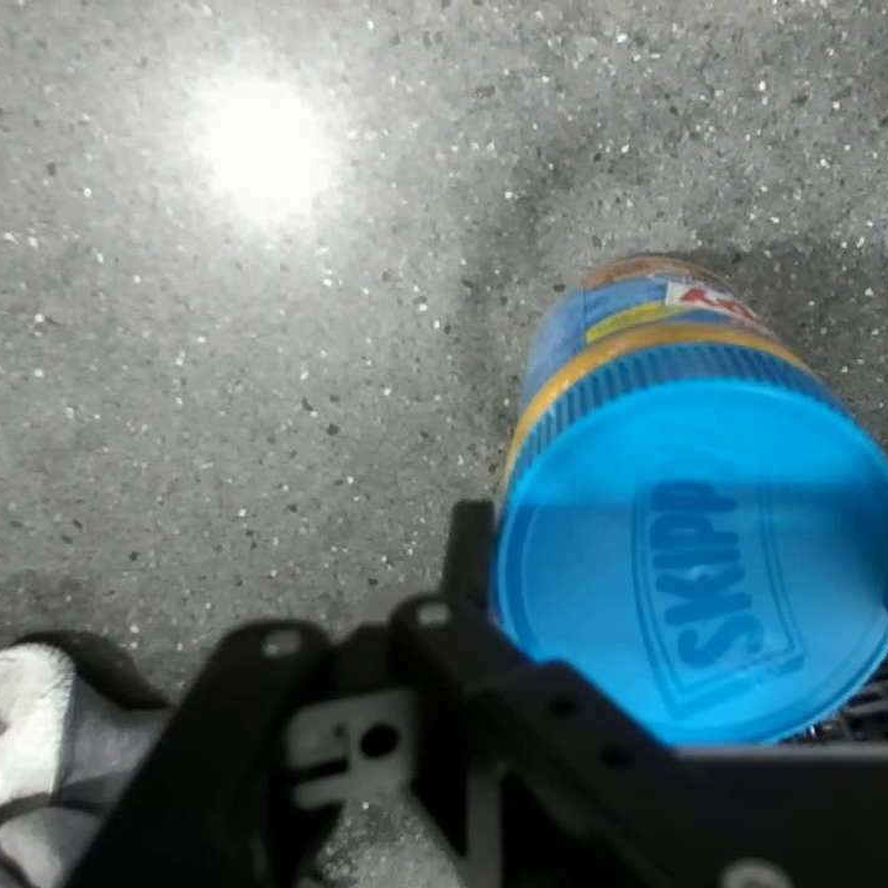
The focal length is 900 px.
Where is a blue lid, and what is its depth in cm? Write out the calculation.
Position in the image: (706, 556)
Edge pixels: (535, 428), (885, 653)
Size in pixels = √((885 - 535)² + (653 - 428)²) = 416 px
Real size ≈ 7.2 cm
Distance from the camera = focal length · real size / size in pixels = 900 · 7.2 / 416 = 15.6 cm
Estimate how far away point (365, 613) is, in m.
0.32
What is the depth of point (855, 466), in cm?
15.0
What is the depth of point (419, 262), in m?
0.27
